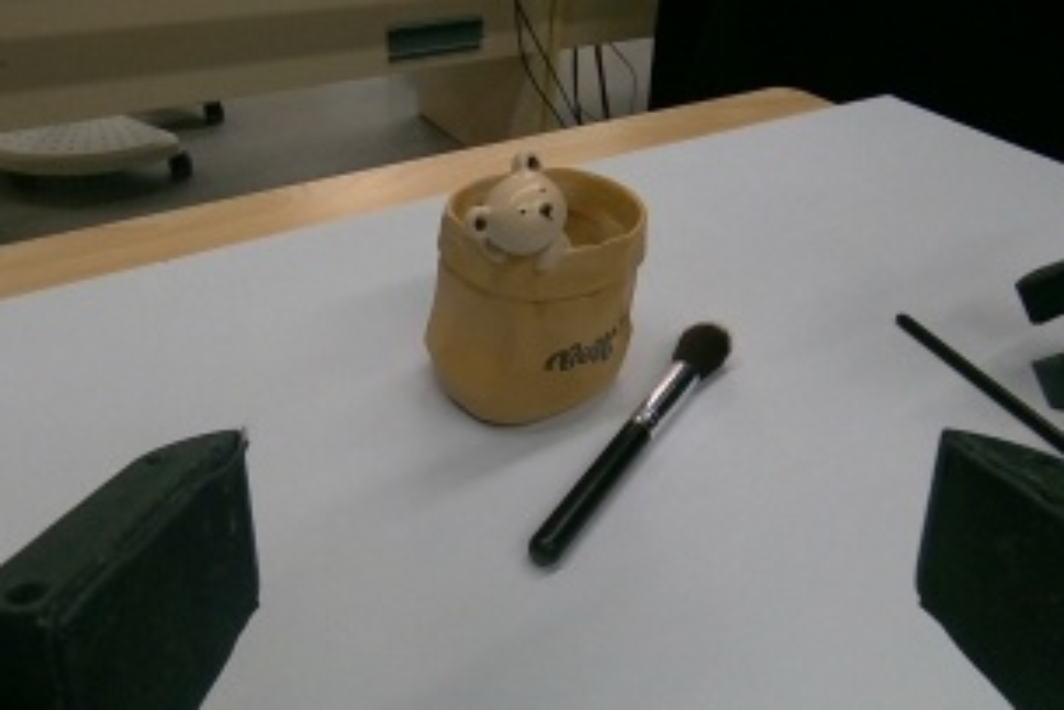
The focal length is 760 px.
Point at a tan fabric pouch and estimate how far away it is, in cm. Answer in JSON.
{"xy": [530, 323], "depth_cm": 27.3}
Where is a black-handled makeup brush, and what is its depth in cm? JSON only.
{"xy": [701, 355], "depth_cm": 32.8}
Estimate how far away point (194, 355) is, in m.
0.331
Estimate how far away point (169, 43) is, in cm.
125.4
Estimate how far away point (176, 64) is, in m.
1.280
